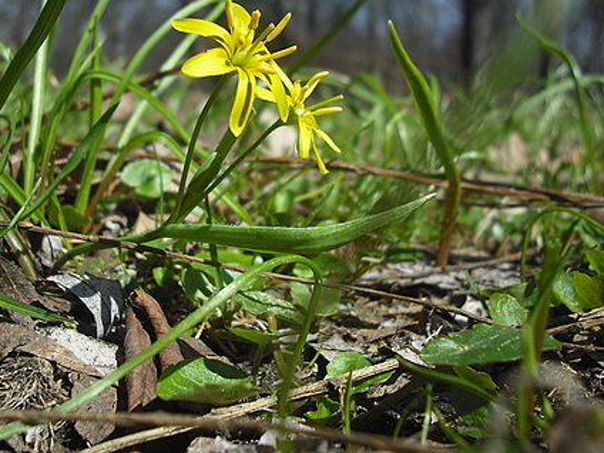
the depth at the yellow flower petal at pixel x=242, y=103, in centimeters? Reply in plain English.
In this image, the depth of the yellow flower petal at pixel x=242, y=103 is roughly 15 centimeters.
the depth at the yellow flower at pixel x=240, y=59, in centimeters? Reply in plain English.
In this image, the depth of the yellow flower at pixel x=240, y=59 is roughly 16 centimeters.
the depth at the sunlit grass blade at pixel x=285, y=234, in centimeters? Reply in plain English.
In this image, the depth of the sunlit grass blade at pixel x=285, y=234 is roughly 16 centimeters.
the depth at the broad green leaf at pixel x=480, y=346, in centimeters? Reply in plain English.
In this image, the depth of the broad green leaf at pixel x=480, y=346 is roughly 16 centimeters.
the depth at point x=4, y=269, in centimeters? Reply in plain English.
In this image, the depth of point x=4, y=269 is roughly 19 centimeters.
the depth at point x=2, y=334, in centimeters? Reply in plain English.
In this image, the depth of point x=2, y=334 is roughly 18 centimeters.
